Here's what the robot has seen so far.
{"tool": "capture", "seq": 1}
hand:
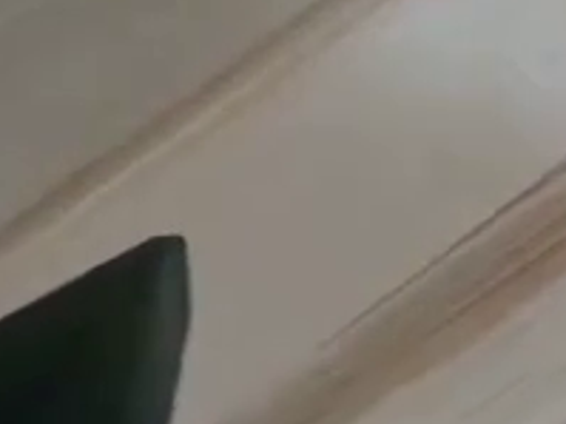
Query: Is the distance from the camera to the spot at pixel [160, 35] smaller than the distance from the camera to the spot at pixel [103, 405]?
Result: No
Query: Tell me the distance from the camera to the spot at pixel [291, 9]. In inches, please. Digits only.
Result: 7.0
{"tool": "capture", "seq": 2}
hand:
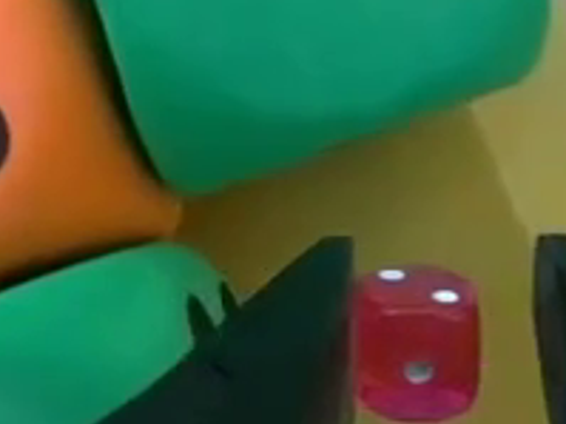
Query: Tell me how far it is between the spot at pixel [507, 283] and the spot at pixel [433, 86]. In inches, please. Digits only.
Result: 3.4
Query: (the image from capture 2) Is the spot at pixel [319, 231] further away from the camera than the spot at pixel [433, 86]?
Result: Yes
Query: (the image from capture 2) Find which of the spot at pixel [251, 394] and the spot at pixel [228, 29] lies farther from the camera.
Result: spot at pixel [228, 29]
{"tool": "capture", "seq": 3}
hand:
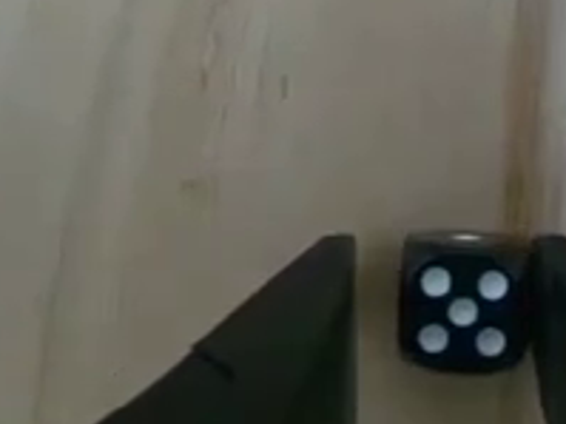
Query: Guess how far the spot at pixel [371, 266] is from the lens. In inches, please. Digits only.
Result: 4.4
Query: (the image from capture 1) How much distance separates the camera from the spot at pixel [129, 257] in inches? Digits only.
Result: 4.0
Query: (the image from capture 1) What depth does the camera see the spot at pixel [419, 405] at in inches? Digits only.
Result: 7.6
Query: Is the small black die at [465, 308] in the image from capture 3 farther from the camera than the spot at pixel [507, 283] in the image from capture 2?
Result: No
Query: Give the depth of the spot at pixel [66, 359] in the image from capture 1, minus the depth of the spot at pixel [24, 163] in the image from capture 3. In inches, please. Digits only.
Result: -1.5
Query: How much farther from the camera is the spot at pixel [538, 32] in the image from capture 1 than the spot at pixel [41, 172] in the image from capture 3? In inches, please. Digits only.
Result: 2.5
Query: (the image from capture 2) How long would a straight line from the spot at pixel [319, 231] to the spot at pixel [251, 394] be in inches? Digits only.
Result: 6.5
